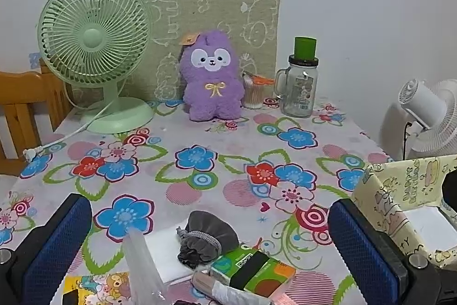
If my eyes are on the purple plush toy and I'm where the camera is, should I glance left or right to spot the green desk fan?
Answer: left
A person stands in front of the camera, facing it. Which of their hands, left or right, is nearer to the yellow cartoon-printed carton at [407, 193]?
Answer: left
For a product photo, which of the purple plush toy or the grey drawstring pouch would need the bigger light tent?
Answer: the purple plush toy
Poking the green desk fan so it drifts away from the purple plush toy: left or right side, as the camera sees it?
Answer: right
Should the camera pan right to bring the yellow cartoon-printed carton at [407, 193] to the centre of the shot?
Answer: yes
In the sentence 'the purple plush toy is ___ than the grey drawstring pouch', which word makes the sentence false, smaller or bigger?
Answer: smaller
